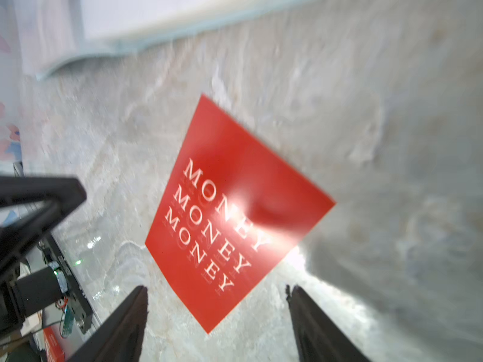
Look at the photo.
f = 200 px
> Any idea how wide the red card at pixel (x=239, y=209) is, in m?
I'd say 0.094 meters.
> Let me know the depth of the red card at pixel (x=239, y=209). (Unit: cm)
12.6 centimeters from the camera.
